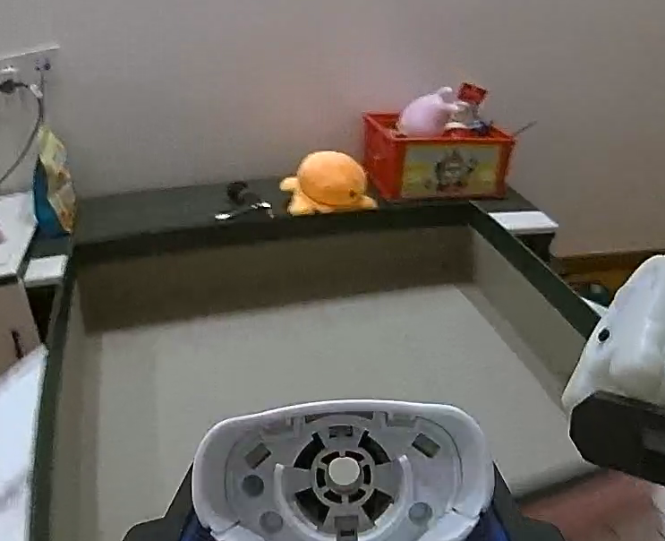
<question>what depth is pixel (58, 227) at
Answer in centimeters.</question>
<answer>108.5 cm.</answer>
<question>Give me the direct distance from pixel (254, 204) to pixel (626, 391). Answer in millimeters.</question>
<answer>1103 mm.</answer>
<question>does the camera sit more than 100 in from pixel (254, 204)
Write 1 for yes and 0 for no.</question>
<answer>0</answer>
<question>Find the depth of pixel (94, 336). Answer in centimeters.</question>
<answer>31.3 cm.</answer>
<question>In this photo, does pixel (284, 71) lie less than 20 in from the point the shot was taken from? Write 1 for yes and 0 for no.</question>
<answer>0</answer>
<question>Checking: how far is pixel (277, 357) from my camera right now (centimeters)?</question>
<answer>30.4 cm.</answer>
